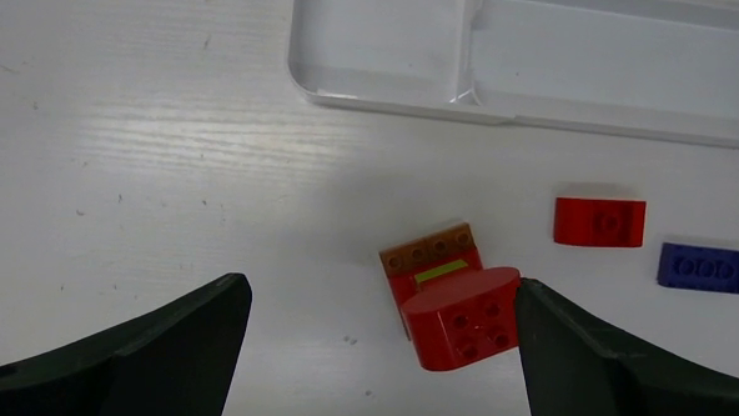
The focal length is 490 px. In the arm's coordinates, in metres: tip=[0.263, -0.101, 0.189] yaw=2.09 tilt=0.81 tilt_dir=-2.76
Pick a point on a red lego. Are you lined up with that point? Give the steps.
Red lego: pixel (586, 221)
Where the gripper would land if it went straight down: (349, 234)
Gap right in the picture ≈ 0.156 m
Gap up in the picture ≈ 0.010 m
Picture right, in the arm's axes = (cos(yaw), sin(yaw)) = (cos(2.09), sin(2.09)) = (-0.496, 0.868)
Picture up, in the arm's axes = (-sin(yaw), cos(yaw)) = (-0.868, -0.496)
Move = gap right · picture right + gap up · picture up = 0.156 · (-0.496, 0.868) + 0.010 · (-0.868, -0.496) = (-0.086, 0.130) m
Goal = tip + move = (0.263, -0.101) + (-0.086, 0.130) = (0.177, 0.029) m
Length of the move = √((-0.086)² + 0.130²) = 0.156 m
Lined up (within 0.02 m)? 0.156 ≥ 0.02, so no
